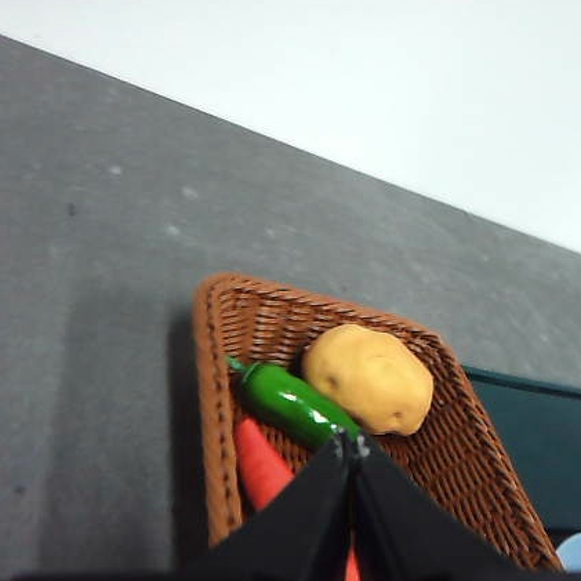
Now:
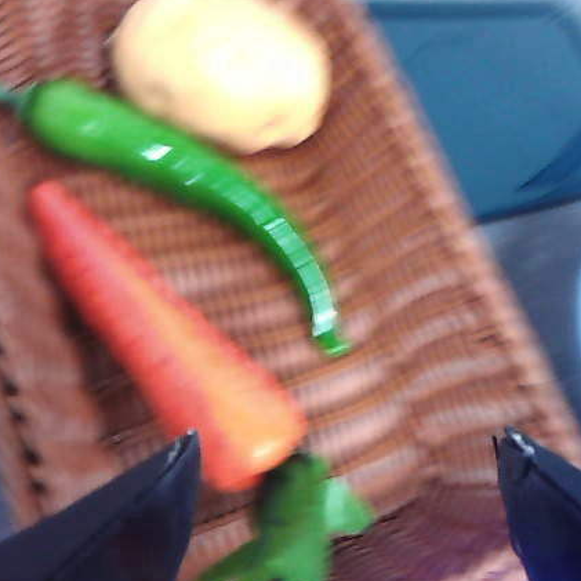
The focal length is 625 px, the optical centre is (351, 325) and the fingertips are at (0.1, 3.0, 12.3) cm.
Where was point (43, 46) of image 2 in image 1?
[259, 346]
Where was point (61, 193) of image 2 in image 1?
[257, 427]
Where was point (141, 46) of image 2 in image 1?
[329, 351]
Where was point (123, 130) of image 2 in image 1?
[304, 398]
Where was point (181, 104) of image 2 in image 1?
[345, 390]
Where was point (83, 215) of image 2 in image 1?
[267, 443]
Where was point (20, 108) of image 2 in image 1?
[246, 374]
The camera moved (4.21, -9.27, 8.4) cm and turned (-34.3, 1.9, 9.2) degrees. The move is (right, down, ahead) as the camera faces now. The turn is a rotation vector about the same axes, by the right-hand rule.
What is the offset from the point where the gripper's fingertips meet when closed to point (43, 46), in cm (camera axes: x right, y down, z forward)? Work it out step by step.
Match in image 1: (259, 346)
Lens distortion: small
Corrected for the turn = (259, 346) rotated by (34.3, -1.9, -9.2) degrees = (190, -49)
Parallax in x = 190 - 43 = 147 px
Pixels from centre = 190 - 351 = -161 px
Depth = (focal length × move right - pixels from centre × move ahead) / parallax = (625 × 4.21 - (-161) × 8.4) / 147 = (2631.25 - (-1352.4)) / 147 = 3983.65 / 147 = 27.1 cm
Right of the camera ≈ -13.2 cm
Down from the camera ≈ -12.0 cm
From the fingertips = (right, down, depth) - fingertips = (-13.2, -12.0, 27.1) - (0.1, 3.0, 12.3) = (-13.3, -15.0, 14.8) cm
Between the fingers? no
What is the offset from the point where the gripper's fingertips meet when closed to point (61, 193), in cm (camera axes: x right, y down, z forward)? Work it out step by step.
Match in image 1: (257, 427)
Lens distortion: small
Corrected for the turn = (257, 427) rotated by (34.3, -1.9, -9.2) degrees = (213, 52)
Parallax in x = 213 - 61 = 152 px
Pixels from centre = 213 - 351 = -138 px
Depth = (focal length × move right - pixels from centre × move ahead) / parallax = (625 × 4.21 - (-138) × 8.4) / 152 = (2631.25 - (-1159.2)) / 152 = 3790.45 / 152 = 24.9 cm
Right of the camera = (x - centre x) × depth / focal length = (61 - 351) × 24.9 / 625 = -11.6 cm
Down from the camera = (y - centre y) × depth / focal length = (193 - 325) × 24.9 / 625 = -5.3 cm
From the fingertips = (right, down, depth) - fingertips = (-11.6, -5.3, 24.9) - (0.1, 3.0, 12.3) = (-11.7, -8.3, 12.6) cm
Between the fingers? no
